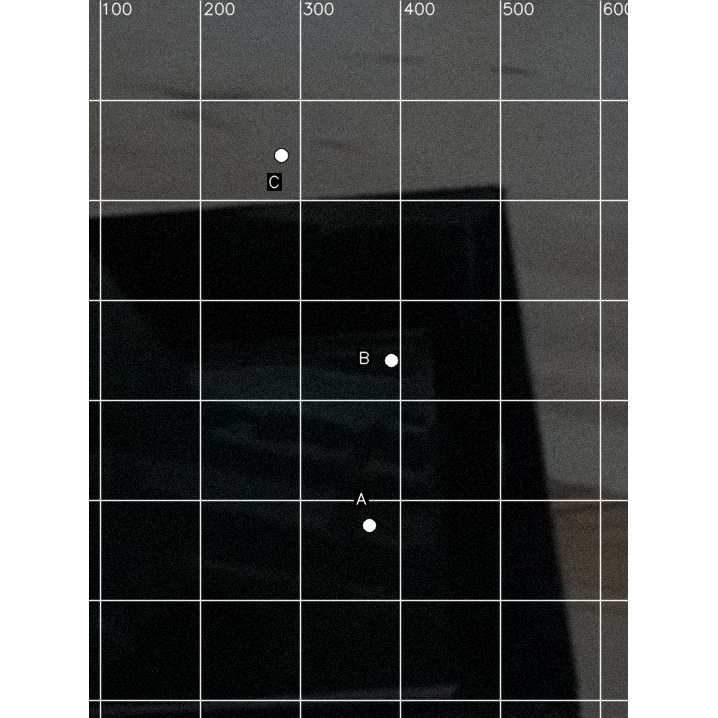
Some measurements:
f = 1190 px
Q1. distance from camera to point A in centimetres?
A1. 10.8 centimetres.

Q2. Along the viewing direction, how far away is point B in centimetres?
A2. 12.0 centimetres.

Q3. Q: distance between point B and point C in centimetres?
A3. 4.8 centimetres.

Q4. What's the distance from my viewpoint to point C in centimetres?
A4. 15.8 centimetres.

